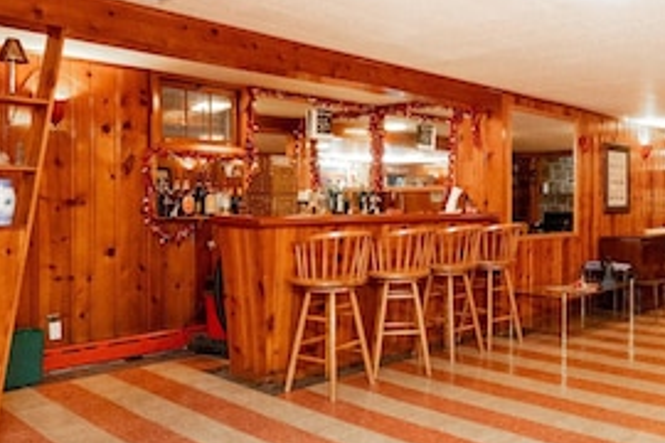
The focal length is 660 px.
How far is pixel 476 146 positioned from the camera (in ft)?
22.8

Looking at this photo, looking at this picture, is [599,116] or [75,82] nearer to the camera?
[75,82]

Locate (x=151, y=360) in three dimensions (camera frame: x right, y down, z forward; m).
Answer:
(-1.42, 1.16, 6.04)

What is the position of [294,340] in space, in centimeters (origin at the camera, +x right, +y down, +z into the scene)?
(-22, 86, 496)

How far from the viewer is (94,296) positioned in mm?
6299

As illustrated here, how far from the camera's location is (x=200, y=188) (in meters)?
6.80

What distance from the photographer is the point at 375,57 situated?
222 inches

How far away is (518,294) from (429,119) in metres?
2.79

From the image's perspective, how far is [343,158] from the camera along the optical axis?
8.72 meters

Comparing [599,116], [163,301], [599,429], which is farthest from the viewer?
[599,116]

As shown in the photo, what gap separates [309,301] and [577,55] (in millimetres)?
2889

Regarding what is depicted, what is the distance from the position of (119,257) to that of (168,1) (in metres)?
2.81

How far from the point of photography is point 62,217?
618 cm

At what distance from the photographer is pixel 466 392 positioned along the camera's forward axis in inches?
176

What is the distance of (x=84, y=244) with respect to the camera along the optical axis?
6.28m

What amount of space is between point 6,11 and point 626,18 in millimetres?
3598

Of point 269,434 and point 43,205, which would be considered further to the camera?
point 43,205

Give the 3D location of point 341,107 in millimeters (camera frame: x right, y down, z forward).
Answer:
(168, -1301, 7621)

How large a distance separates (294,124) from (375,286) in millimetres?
3322

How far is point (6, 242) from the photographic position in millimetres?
3981

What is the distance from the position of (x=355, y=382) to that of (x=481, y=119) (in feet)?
11.0

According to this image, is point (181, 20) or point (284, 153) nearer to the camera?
point (181, 20)

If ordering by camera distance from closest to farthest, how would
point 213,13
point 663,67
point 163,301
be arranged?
point 213,13 → point 663,67 → point 163,301
